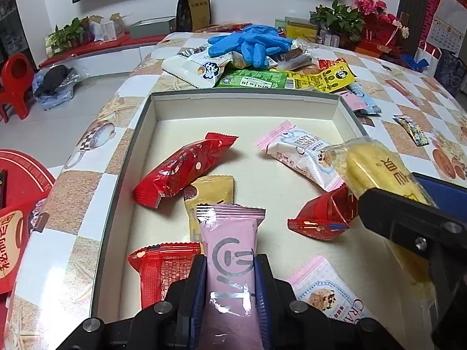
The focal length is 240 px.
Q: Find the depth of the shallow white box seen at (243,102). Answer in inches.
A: 9.2 inches.
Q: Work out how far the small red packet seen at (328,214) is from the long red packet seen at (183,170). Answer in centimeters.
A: 10.8 centimeters.
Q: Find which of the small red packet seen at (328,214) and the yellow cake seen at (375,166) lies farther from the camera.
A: The small red packet.
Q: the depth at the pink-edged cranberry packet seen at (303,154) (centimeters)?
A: 18.0 centimeters.
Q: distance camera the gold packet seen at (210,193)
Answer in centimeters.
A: 17.5 centimeters.
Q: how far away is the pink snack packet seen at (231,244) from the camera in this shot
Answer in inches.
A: 4.7 inches.
